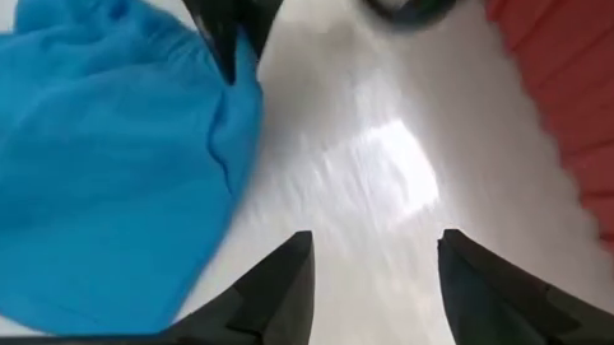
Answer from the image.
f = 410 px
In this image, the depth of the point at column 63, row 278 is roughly 12.2 in.
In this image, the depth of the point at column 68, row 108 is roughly 12.1 in.
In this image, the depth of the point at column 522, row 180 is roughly 11.6 in.
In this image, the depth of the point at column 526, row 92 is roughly 12.0 in.
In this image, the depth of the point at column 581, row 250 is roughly 11.1 in.
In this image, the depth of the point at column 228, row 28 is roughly 8.7 in.
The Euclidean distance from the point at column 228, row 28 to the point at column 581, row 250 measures 11.0 in.
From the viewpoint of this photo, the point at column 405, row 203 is 12.0 in away.
